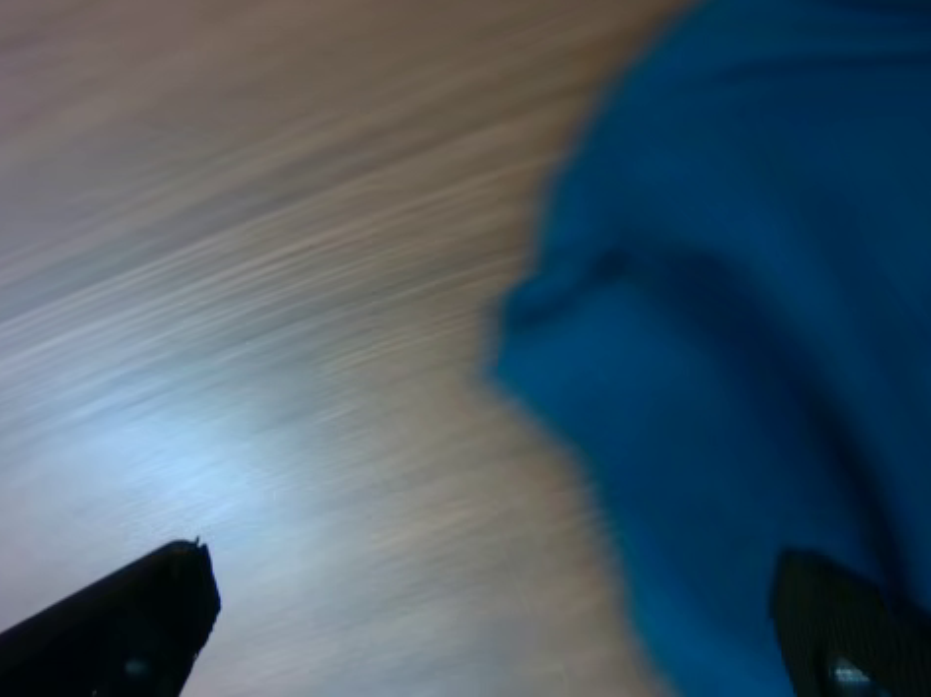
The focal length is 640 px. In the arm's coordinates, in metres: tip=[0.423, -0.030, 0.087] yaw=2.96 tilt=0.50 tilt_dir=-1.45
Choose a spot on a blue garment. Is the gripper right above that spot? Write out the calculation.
Blue garment: pixel (815, 343)
Going straight down, the gripper lands at: (546, 472)
Error right in the image ~ 0.074 m
Error up in the image ~ 0.039 m
Image right, in the arm's axes = (cos(yaw), sin(yaw)) = (cos(2.96), sin(2.96)) = (-0.984, 0.181)
Image up, in the arm's axes = (-sin(yaw), cos(yaw)) = (-0.181, -0.984)
Move = error right * image right + error up * image up = 0.074 * (-0.984, 0.181) + 0.039 * (-0.181, -0.984) = (-0.080, -0.025) m
Target = tip + move = (0.423, -0.030) + (-0.080, -0.025) = (0.343, -0.055) m
Distance to move = sqrt((-0.080)**2 + (-0.025)**2) = 0.084 m
Lined up (within 0.02 m)? 0.084 >= 0.02, so no
